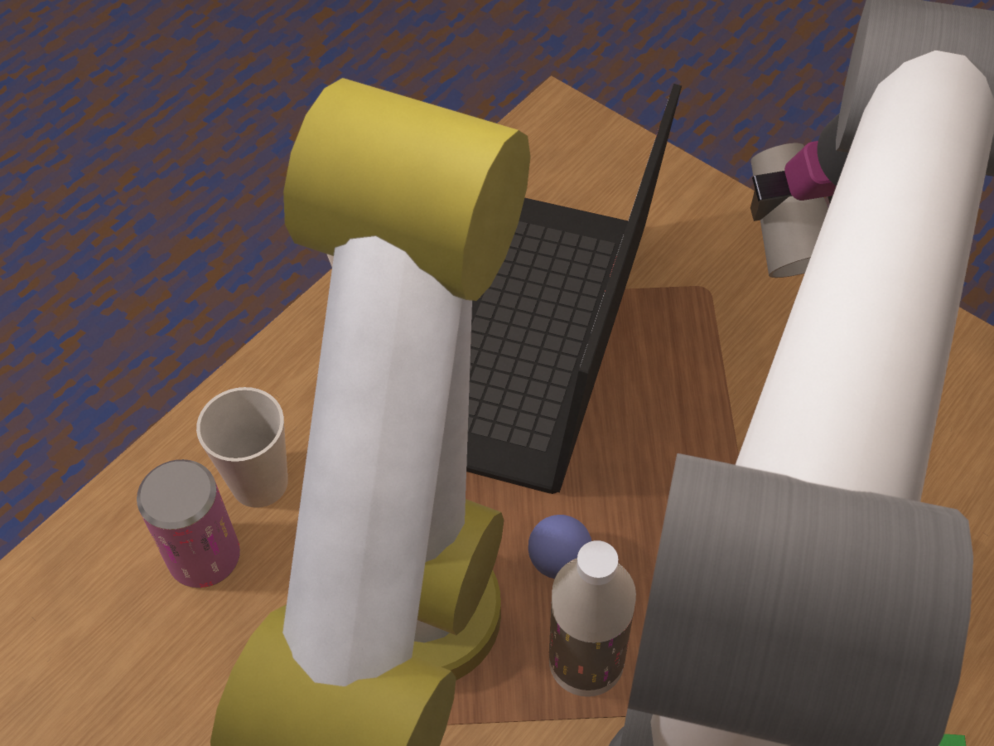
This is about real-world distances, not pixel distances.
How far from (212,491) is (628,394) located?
41.8cm

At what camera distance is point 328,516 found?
29.47 inches

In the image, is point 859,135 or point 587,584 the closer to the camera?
point 859,135

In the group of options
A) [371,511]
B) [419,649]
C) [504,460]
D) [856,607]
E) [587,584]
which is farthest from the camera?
[504,460]

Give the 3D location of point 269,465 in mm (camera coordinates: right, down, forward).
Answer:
(-200, 81, 1168)

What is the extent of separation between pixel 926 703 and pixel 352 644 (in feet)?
1.154

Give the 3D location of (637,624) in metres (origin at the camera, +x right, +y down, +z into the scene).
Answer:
(0.123, 0.220, 1.160)

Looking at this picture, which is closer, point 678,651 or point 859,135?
point 678,651

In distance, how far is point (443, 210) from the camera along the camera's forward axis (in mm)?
716

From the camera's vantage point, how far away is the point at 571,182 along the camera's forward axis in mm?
1450

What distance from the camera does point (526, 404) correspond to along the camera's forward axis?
4.177ft

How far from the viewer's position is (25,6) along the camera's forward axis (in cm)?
273.0

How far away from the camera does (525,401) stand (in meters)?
1.275

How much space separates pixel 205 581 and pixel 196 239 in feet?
4.282

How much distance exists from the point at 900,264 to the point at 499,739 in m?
0.597

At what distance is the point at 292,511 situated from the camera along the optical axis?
1228 mm

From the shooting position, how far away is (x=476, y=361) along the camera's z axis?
1303 mm
